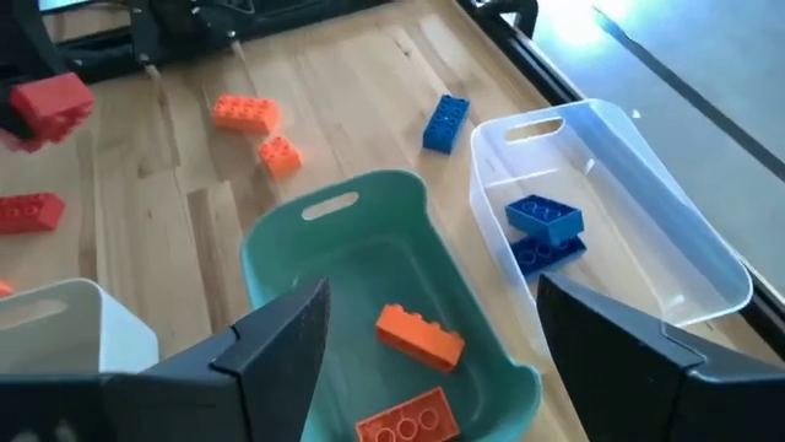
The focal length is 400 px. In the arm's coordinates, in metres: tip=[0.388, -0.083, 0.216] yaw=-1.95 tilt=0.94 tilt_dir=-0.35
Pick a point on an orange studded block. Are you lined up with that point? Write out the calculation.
Orange studded block: pixel (418, 337)
Where the gripper would land if lowered vertically: (425, 408)
Offset right in the image ~ -0.004 m
Offset up in the image ~ 0.047 m
Image right, in the arm's axes = (cos(yaw), sin(yaw)) = (cos(-1.95), sin(-1.95)) = (-0.370, -0.929)
Image up, in the arm's axes = (-sin(yaw), cos(yaw)) = (0.929, -0.370)
Move = offset right * image right + offset up * image up = -0.004 * (-0.370, -0.929) + 0.047 * (0.929, -0.370) = (0.045, -0.014) m
Target = tip + move = (0.388, -0.083) + (0.045, -0.014) = (0.433, -0.097) m
Length of the move = sqrt(0.045**2 + (-0.014)**2) = 0.047 m
Lined up (within 0.02 m)? 0.047 >= 0.02, so no
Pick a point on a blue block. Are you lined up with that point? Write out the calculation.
Blue block: pixel (448, 117)
Where the gripper would land if lowered vertically: (425, 408)
Offset right in the image ~ 0.035 m
Offset up in the image ~ 0.285 m
Image right, in the arm's axes = (cos(yaw), sin(yaw)) = (cos(-1.95), sin(-1.95)) = (-0.370, -0.929)
Image up, in the arm's axes = (-sin(yaw), cos(yaw)) = (0.929, -0.370)
Move = offset right * image right + offset up * image up = 0.035 * (-0.370, -0.929) + 0.285 * (0.929, -0.370) = (0.252, -0.138) m
Target = tip + move = (0.388, -0.083) + (0.252, -0.138) = (0.640, -0.221) m
Length of the move = sqrt(0.252**2 + (-0.138)**2) = 0.287 m
Lined up (within 0.02 m)? 0.287 >= 0.02, so no
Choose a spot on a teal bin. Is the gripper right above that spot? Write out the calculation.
Teal bin: pixel (372, 246)
Where the gripper would land if lowered vertically: (425, 408)
Offset right in the image ~ -0.043 m
Offset up in the image ~ 0.138 m
Image right, in the arm's axes = (cos(yaw), sin(yaw)) = (cos(-1.95), sin(-1.95)) = (-0.370, -0.929)
Image up, in the arm's axes = (-sin(yaw), cos(yaw)) = (0.929, -0.370)
Move = offset right * image right + offset up * image up = -0.043 * (-0.370, -0.929) + 0.138 * (0.929, -0.370) = (0.144, -0.011) m
Target = tip + move = (0.388, -0.083) + (0.144, -0.011) = (0.532, -0.094) m
Length of the move = sqrt(0.144**2 + (-0.011)**2) = 0.144 m
Lined up (within 0.02 m)? 0.144 >= 0.02, so no
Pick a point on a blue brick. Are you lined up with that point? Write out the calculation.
Blue brick: pixel (541, 257)
Where the gripper would land if lowered vertically: (425, 408)
Offset right in the image ~ 0.101 m
Offset up in the image ~ 0.116 m
Image right, in the arm's axes = (cos(yaw), sin(yaw)) = (cos(-1.95), sin(-1.95)) = (-0.370, -0.929)
Image up, in the arm's axes = (-sin(yaw), cos(yaw)) = (0.929, -0.370)
Move = offset right * image right + offset up * image up = 0.101 * (-0.370, -0.929) + 0.116 * (0.929, -0.370) = (0.070, -0.137) m
Target = tip + move = (0.388, -0.083) + (0.070, -0.137) = (0.458, -0.220) m
Length of the move = sqrt(0.070**2 + (-0.137)**2) = 0.154 m
Lined up (within 0.02 m)? 0.154 >= 0.02, so no
